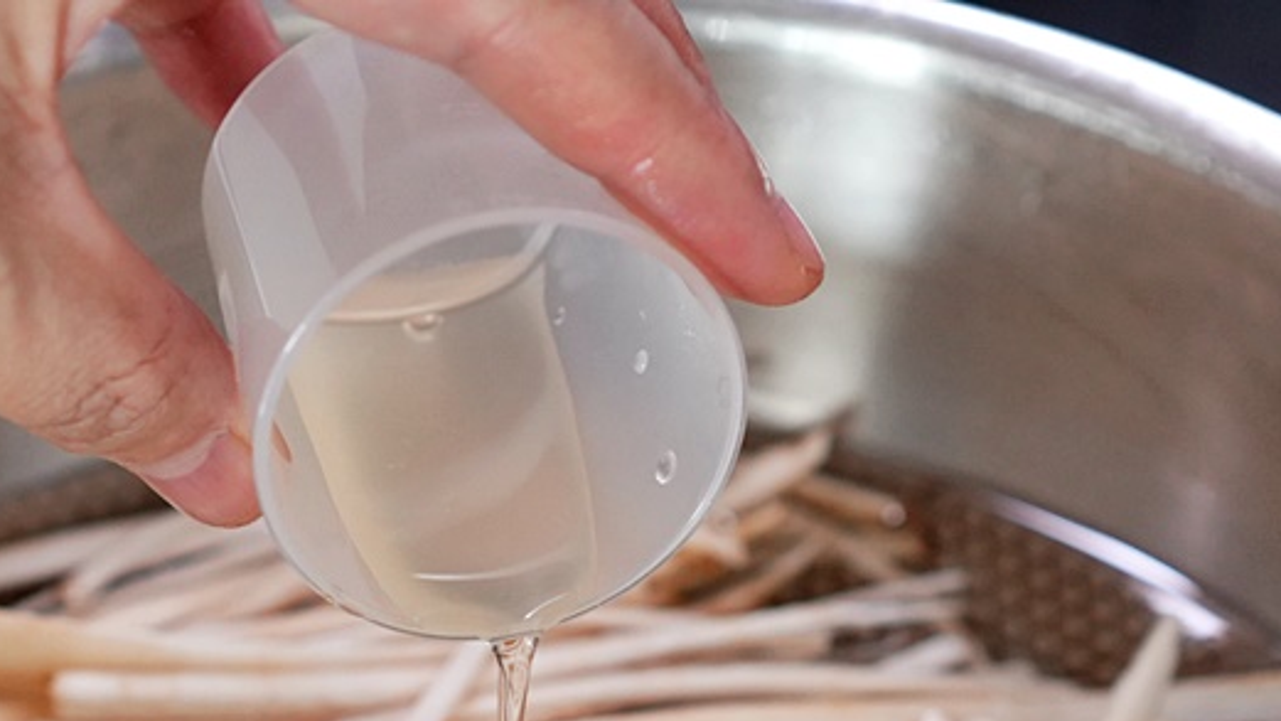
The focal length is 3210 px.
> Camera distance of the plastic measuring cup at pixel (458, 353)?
approx. 30.0 cm
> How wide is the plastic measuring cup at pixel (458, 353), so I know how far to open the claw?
approx. 4.3 cm
